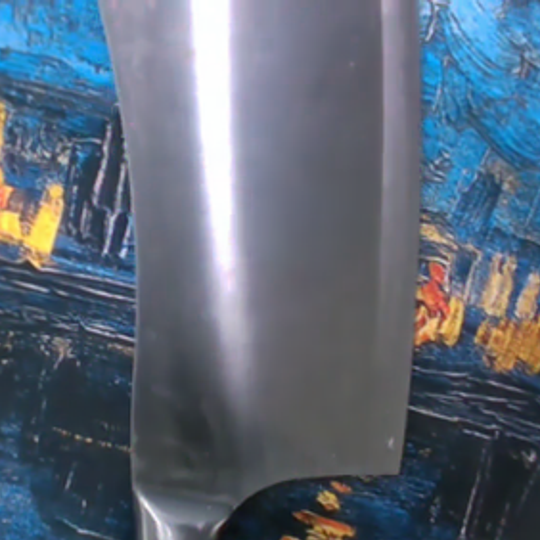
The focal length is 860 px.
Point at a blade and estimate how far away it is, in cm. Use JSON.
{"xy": [269, 85], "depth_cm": 20.7}
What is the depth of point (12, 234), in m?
0.23
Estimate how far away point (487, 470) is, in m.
0.27
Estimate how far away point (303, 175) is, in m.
0.21
